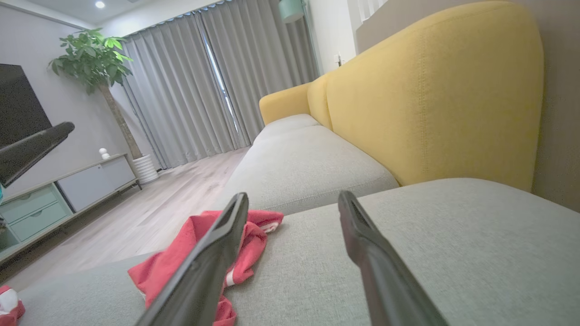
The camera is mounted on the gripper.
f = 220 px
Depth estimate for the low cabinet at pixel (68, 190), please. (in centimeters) 187.5 cm
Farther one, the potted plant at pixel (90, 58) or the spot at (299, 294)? the potted plant at pixel (90, 58)
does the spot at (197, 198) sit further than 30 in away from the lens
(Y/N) Y
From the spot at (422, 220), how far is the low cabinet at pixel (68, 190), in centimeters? 263.5 cm
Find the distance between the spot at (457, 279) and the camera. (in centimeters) 21.6 cm
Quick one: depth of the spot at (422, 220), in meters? 0.312 m
